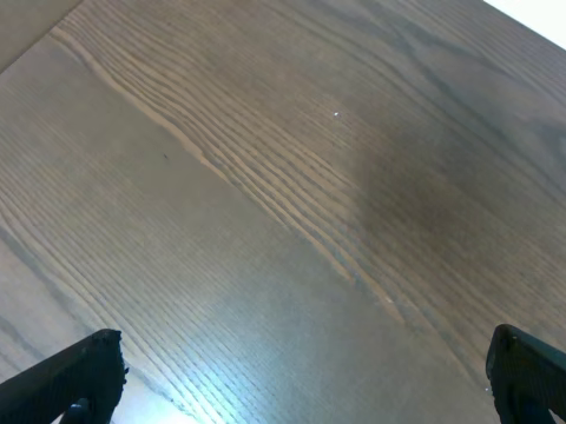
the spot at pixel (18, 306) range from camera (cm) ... 37.2
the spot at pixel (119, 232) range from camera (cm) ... 38.6
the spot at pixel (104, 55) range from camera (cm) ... 43.9
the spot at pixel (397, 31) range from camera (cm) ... 43.0
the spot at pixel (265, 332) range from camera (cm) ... 35.5
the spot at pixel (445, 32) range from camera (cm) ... 42.7
